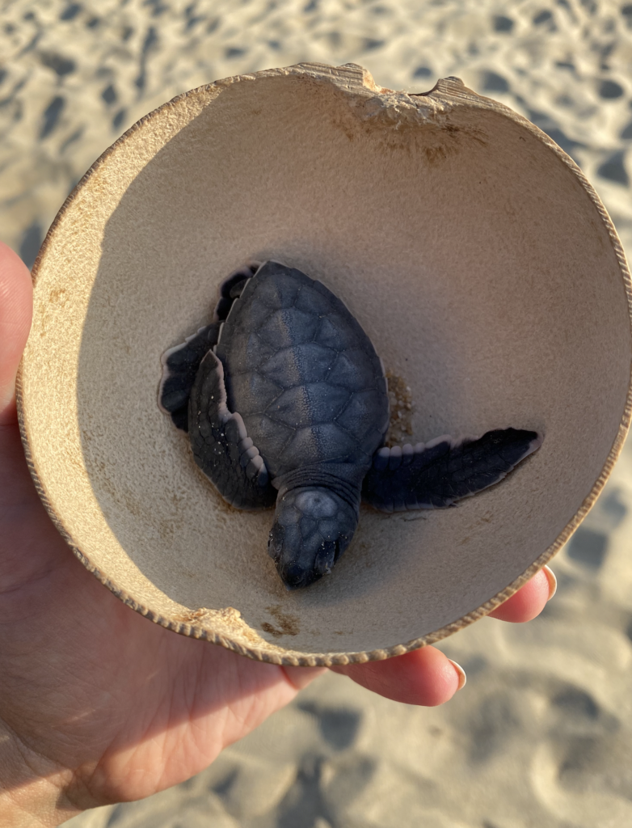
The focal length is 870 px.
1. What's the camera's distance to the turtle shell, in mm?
180 millimetres
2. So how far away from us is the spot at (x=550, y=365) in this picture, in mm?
164 millimetres
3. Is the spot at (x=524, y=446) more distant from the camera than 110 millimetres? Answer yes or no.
Yes
